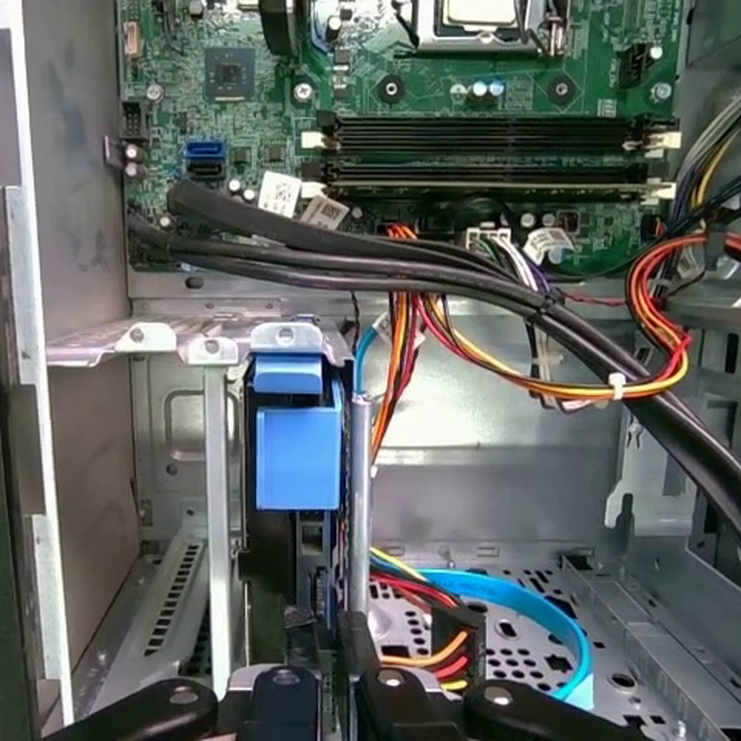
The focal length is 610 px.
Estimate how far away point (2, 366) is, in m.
0.136
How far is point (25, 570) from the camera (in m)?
0.146
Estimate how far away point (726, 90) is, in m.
0.272
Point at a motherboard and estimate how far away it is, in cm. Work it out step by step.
Position in the image: (445, 116)
Edges: (122, 137), (678, 137)
Apparent span = 678 - 122 = 556 px
Real span ≈ 23.6 cm
Distance = focal length · real span / apparent span = 610 · 23.6 / 556 = 25.9 cm
